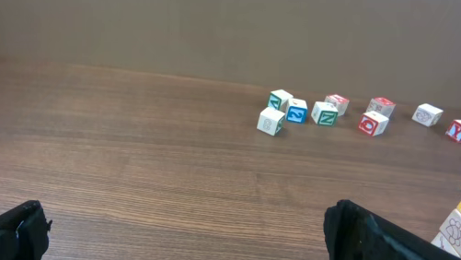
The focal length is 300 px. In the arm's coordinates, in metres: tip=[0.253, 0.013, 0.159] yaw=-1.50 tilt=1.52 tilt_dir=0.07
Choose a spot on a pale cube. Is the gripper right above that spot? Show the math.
Pale cube: at (270, 119)
Spot straight below the gripper: below the image
Offset right in the image ≈ 0.137 m
Offset up in the image ≈ 0.327 m
Image right, in the arm's axes = (cos(yaw), sin(yaw)) = (cos(-1.50), sin(-1.50)) = (0.071, -0.997)
Image up, in the arm's axes = (-sin(yaw), cos(yaw)) = (0.997, 0.071)
Move = offset right · image right + offset up · image up = 0.137 · (0.071, -0.997) + 0.327 · (0.997, 0.071) = (0.336, -0.113) m
Goal = tip + move = (0.253, 0.013) + (0.336, -0.113) = (0.589, -0.100) m
Length of the move = √(0.336² + (-0.113)²) = 0.354 m
Lined up (within 0.02 m)? 0.354 ≥ 0.02, so no
